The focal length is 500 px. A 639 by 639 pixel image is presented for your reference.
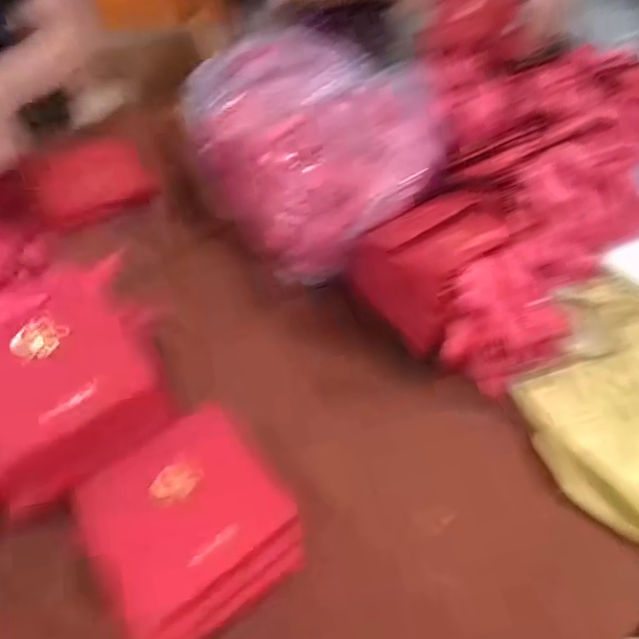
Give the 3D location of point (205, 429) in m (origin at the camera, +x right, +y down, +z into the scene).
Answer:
(-0.106, 0.102, 0.466)

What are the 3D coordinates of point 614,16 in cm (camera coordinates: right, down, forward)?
(69.1, -71.1, 117.5)

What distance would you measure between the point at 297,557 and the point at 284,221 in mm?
387

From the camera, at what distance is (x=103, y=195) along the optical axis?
2.334ft

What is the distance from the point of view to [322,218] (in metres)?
0.634

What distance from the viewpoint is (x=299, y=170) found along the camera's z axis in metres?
0.618

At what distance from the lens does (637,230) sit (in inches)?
25.78

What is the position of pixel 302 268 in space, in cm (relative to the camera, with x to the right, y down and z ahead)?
(-2.2, -6.6, 64.8)

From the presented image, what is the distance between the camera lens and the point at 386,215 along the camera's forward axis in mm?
637

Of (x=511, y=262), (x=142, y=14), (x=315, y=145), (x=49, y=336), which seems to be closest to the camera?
(x=49, y=336)

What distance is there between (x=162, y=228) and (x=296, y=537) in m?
0.451

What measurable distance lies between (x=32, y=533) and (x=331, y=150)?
49.9 cm

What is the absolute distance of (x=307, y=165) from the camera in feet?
2.020

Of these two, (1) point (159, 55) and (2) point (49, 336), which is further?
(1) point (159, 55)

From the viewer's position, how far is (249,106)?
0.666 meters

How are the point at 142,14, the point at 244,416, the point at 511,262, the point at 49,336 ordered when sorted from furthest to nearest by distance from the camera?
the point at 142,14 → the point at 511,262 → the point at 244,416 → the point at 49,336

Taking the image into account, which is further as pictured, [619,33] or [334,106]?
[619,33]

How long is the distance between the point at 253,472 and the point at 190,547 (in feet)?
0.269

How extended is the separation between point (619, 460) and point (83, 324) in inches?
21.76

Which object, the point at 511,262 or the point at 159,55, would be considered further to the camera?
the point at 159,55

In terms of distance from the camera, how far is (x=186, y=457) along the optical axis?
1.466 ft

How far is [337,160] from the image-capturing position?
614mm

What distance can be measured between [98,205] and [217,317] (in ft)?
0.838
